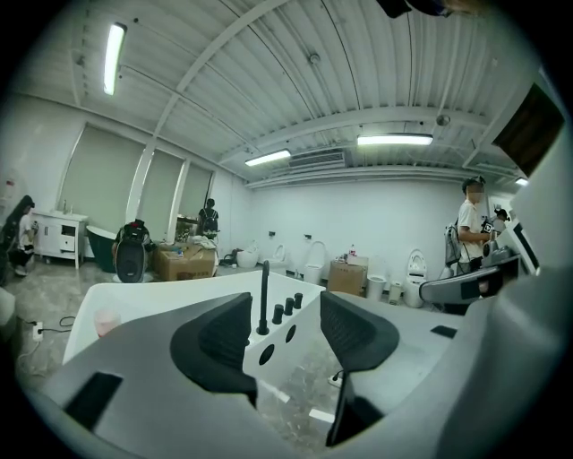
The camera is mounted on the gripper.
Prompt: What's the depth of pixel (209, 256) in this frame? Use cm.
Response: roughly 260.4 centimeters

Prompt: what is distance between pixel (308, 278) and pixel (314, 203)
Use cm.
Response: roughly 259.4 centimeters

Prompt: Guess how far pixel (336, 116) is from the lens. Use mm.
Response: roughly 2339 millimeters

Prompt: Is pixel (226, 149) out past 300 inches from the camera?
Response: no

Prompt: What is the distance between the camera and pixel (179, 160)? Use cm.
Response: roughly 357.6 centimeters

